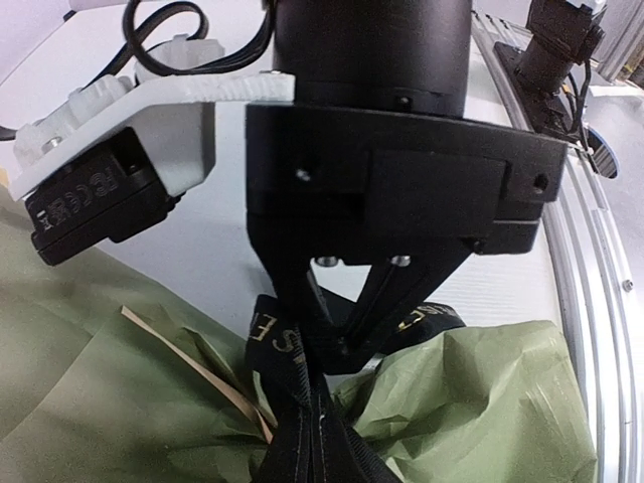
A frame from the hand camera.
[request] what is distance of the long black lettered fabric ribbon @ 302,423 to the camera
[reply] 75 millimeters
[request] Which object, point 181,14 or point 478,207, has more distance to the camera?
[reply] point 181,14
[request] I'm checking: point 260,205 further than 140 millimeters from the camera? (yes/no)
[reply] no
[request] At what distance from the camera does point 234,282 appear?
[reply] 219 millimeters
[request] distance the long black lettered fabric ribbon @ 302,423 and point 260,205
[reply] 53 millimeters
[request] Point 212,253 is how far from the camera?
[reply] 228 millimeters
